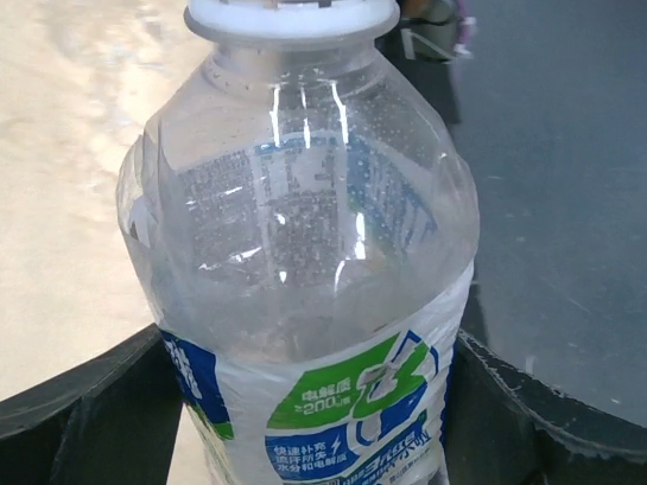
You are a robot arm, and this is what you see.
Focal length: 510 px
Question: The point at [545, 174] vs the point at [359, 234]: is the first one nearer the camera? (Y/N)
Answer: N

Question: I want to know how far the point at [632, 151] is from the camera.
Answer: 49.3 centimetres

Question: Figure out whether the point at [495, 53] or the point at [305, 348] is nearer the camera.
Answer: The point at [305, 348]

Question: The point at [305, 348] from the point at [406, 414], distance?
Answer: 3.2 centimetres

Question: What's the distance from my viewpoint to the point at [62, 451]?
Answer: 7.8 centimetres

